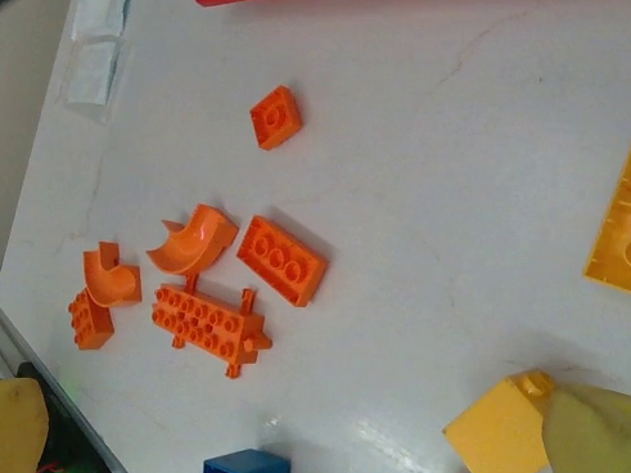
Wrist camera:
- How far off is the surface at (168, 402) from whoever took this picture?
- 0.38 m
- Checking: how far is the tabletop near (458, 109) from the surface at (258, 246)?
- 0.15 m
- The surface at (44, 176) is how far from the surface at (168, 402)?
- 0.36 m
